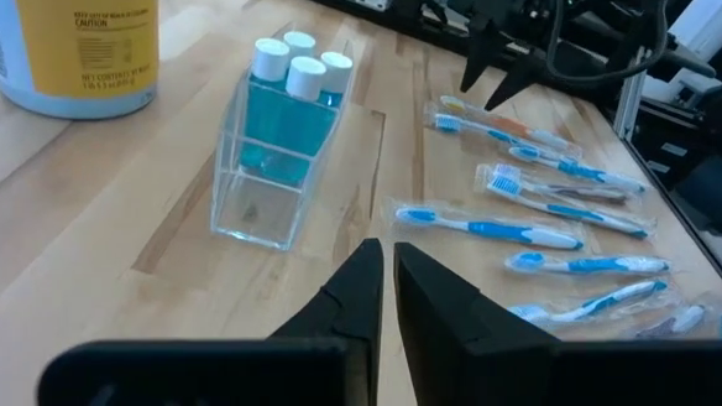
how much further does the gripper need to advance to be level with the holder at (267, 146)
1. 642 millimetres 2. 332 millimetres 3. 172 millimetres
3.
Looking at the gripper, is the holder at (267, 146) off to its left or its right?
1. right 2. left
2.
